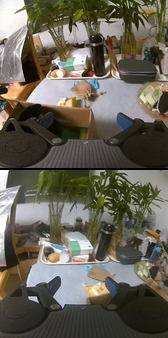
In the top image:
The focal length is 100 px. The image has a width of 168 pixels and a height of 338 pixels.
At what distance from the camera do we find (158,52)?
0.400 m

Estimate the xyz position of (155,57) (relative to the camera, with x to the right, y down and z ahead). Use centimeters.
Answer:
(44.8, -17.5, 47.4)

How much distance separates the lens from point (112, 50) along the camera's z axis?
2.779ft

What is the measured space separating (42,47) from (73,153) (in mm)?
1349

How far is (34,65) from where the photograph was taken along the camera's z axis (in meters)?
0.832

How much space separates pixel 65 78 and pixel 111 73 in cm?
27.1

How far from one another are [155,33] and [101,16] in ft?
2.491

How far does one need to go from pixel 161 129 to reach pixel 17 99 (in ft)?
2.716

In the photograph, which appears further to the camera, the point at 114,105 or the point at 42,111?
the point at 114,105

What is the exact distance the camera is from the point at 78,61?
55.1cm

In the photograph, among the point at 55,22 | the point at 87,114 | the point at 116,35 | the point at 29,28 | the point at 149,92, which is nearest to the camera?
the point at 87,114

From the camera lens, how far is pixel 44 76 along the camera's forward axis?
96.3 centimetres

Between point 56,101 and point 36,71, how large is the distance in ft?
1.700

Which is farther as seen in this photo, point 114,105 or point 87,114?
point 114,105

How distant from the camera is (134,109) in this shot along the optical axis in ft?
1.131

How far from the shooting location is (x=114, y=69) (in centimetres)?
55.4

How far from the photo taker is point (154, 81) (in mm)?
393

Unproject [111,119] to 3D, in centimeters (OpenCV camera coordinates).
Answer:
(10.4, 13.4, 33.8)

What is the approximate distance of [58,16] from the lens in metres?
0.488

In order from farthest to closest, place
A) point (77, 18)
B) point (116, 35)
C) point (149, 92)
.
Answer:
point (116, 35) > point (77, 18) > point (149, 92)

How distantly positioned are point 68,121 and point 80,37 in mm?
1082

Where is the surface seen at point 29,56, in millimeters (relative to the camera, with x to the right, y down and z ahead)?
(-514, -263, 782)

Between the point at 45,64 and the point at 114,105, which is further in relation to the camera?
the point at 45,64
